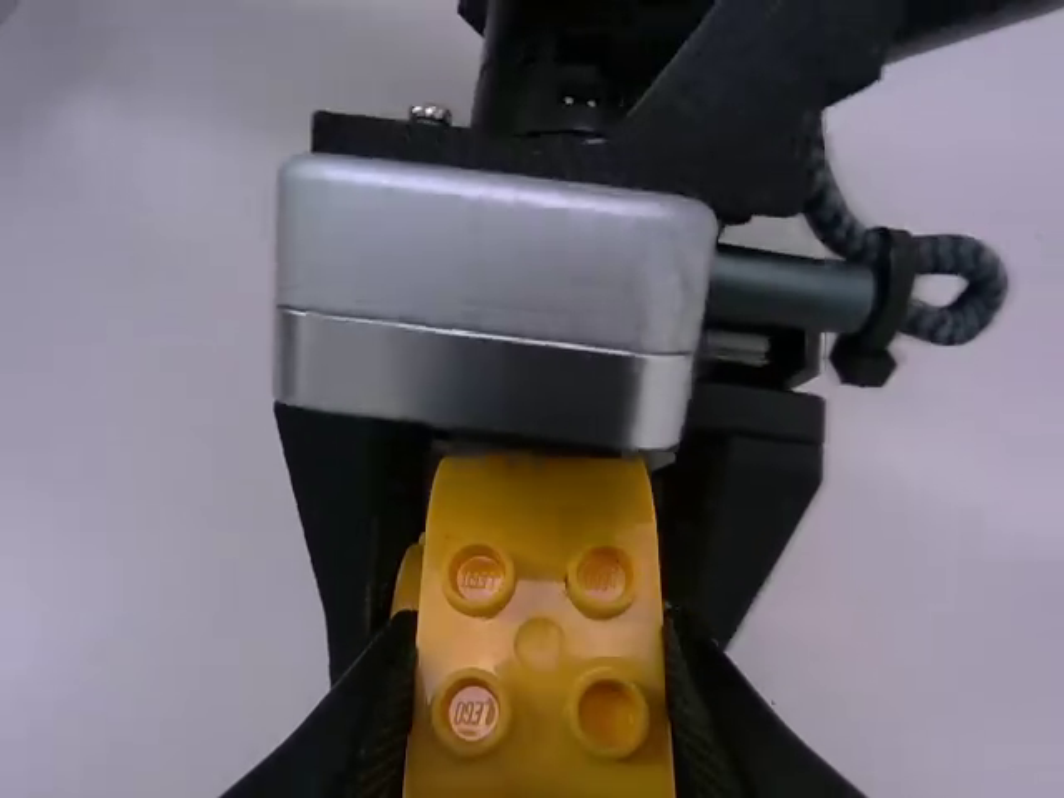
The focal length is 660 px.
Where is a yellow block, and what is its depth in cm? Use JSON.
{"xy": [541, 607], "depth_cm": 8.6}
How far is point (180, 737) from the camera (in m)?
0.145
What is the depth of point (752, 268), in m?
0.070
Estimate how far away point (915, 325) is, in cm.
7.5
